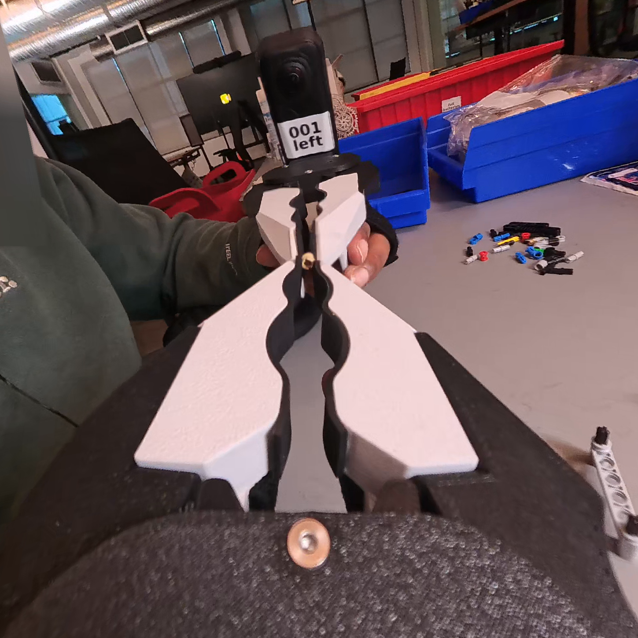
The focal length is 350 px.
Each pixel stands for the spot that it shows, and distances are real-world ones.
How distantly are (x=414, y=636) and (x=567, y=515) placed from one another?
0.033 metres

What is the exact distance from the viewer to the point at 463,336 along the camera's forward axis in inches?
11.09

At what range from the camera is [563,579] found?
2.09 inches

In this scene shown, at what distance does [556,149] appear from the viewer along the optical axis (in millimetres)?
440

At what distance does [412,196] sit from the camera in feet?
1.446

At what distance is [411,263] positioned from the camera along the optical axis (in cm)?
40.4

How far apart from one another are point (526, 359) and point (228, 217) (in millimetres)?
792

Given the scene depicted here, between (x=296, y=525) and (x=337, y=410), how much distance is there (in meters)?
0.025

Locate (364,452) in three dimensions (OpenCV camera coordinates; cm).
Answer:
(0.9, 2.5, 7.1)

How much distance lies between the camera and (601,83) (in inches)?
17.83

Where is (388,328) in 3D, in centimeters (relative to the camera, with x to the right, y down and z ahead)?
(1.9, 0.2, 9.7)

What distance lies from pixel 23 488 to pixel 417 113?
0.837m

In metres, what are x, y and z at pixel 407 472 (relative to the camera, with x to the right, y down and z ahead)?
(0.016, 0.027, 0.065)

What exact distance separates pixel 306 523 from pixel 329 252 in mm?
121

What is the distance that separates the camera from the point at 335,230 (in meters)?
0.168

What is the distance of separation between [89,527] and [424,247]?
421 mm

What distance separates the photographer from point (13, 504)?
0.218m

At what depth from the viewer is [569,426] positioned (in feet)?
0.660
